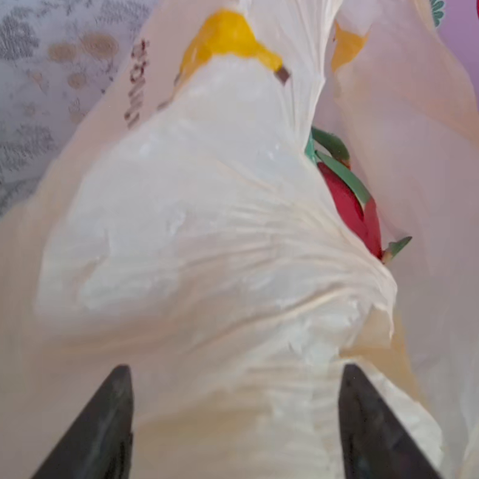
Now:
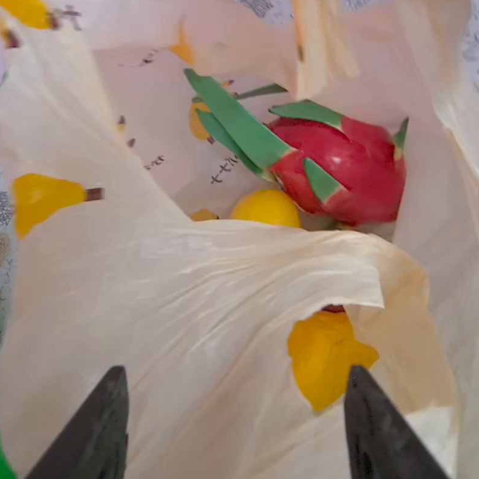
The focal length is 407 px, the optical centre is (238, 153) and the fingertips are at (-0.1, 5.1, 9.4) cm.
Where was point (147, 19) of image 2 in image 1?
[369, 0]
